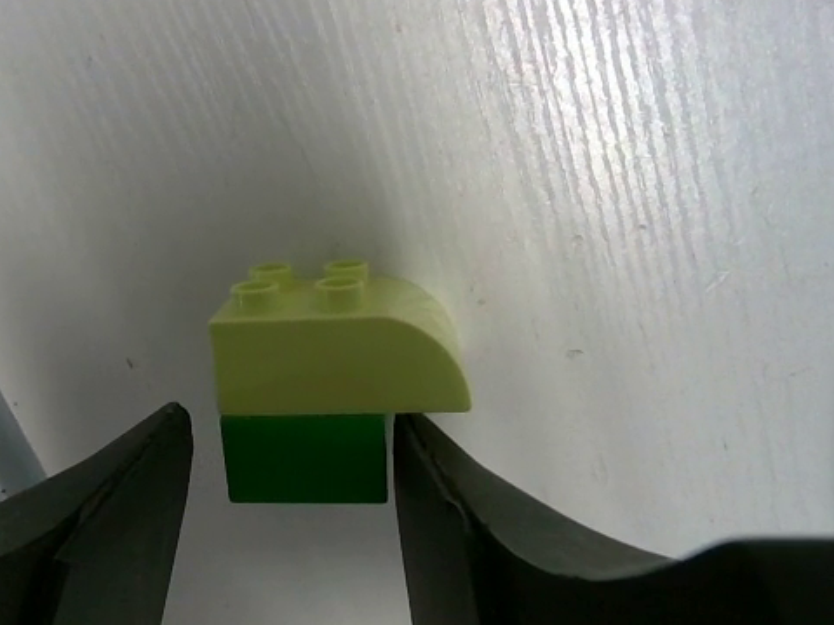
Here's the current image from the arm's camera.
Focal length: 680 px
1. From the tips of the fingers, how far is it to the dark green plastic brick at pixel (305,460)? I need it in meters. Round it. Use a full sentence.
The Euclidean distance from the gripper fingertips to the dark green plastic brick at pixel (305,460) is 0.02 m.
